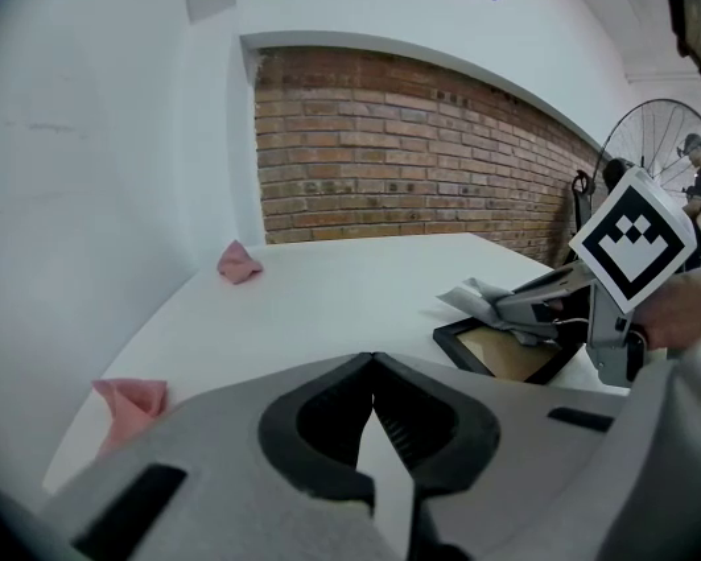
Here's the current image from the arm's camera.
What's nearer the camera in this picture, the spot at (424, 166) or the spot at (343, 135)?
the spot at (343, 135)
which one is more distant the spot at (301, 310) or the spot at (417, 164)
the spot at (417, 164)
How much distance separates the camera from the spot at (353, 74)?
50.4 centimetres
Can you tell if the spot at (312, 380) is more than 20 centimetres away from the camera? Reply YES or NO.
NO
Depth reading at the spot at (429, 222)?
81.3 centimetres
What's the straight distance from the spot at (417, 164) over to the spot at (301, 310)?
74.5 centimetres
